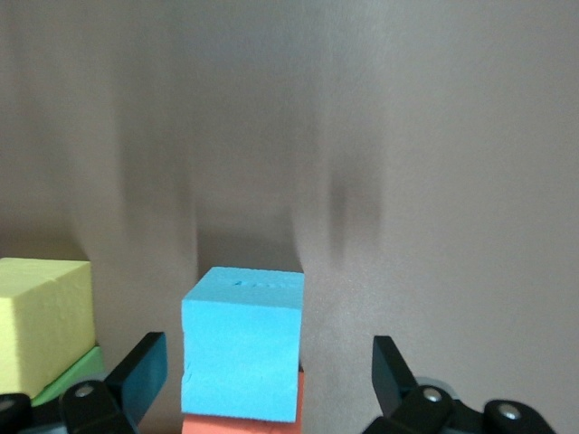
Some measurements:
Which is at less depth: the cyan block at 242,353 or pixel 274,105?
the cyan block at 242,353

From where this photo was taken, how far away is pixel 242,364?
160mm

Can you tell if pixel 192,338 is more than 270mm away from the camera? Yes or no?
no

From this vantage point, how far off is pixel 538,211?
210mm

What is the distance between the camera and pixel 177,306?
229mm

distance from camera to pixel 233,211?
218mm

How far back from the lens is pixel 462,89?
202mm

